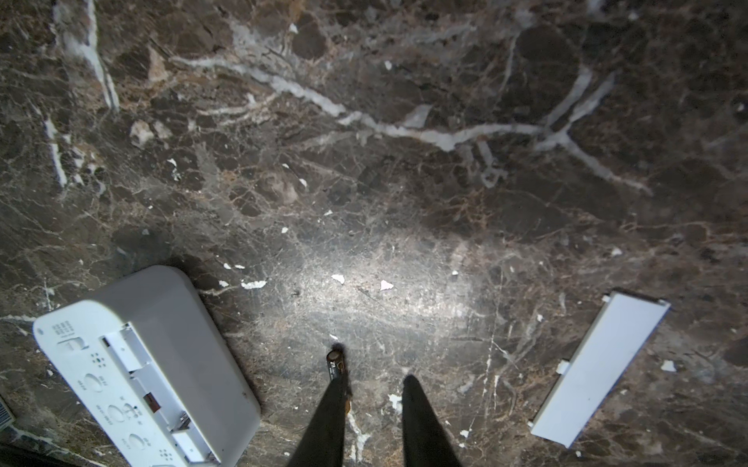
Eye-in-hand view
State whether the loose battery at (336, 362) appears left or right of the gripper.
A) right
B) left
B)
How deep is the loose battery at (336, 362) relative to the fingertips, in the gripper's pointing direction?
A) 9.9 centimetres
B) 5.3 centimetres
B)
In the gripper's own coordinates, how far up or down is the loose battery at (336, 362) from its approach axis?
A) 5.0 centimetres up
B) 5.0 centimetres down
B)
